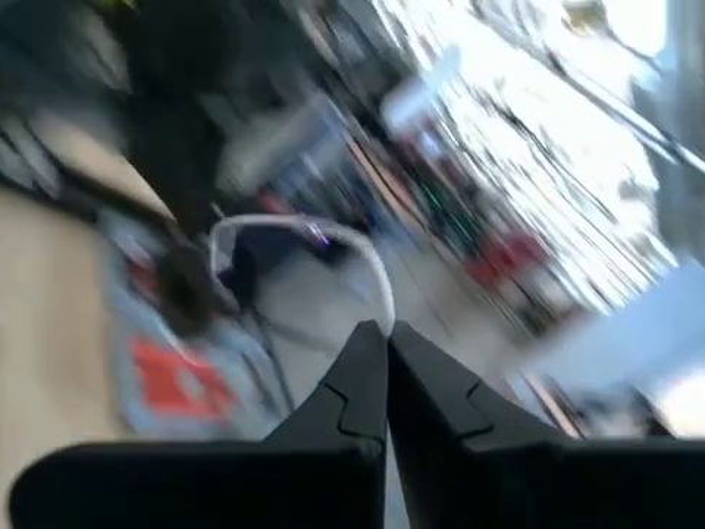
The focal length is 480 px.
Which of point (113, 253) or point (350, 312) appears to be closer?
point (113, 253)

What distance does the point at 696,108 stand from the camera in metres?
3.30

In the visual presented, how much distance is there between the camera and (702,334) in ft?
10.98

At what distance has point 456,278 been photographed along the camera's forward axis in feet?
13.38

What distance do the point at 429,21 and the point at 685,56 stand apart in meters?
1.88

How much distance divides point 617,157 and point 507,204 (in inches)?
33.76

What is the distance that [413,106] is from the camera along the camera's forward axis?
4.01m

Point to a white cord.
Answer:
(347, 235)

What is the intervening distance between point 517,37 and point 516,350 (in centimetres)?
251.0

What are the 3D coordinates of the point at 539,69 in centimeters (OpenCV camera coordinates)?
(147.8, -154.1, 374.7)

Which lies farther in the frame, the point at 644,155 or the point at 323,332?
the point at 644,155

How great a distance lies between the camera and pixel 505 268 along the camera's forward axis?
391.9 centimetres

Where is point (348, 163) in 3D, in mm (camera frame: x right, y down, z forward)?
(-33, -804, 3763)

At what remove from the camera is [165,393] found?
0.42 m

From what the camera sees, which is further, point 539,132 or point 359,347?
point 539,132

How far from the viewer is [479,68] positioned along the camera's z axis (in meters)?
3.90

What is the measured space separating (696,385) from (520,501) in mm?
3935

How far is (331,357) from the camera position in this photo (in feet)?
8.82
